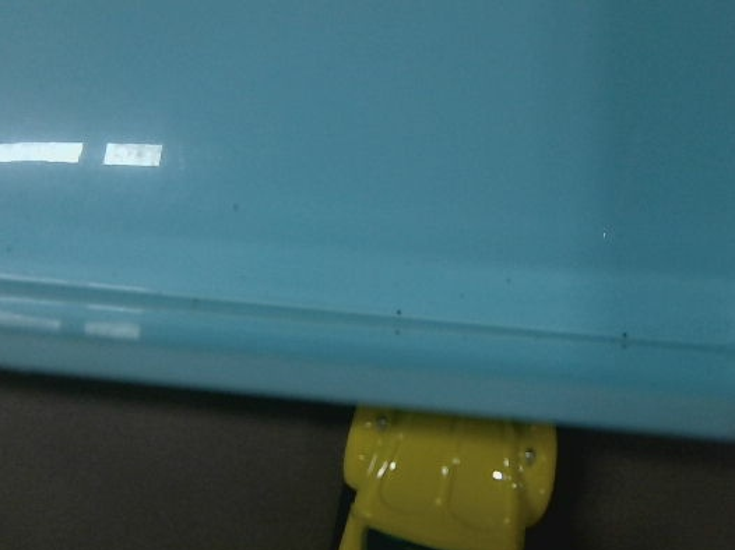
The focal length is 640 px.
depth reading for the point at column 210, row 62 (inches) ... 7.1
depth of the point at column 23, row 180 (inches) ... 7.2
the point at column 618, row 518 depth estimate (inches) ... 6.3
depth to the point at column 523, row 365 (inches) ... 6.4
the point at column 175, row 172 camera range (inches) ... 7.0
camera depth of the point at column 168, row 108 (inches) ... 7.1
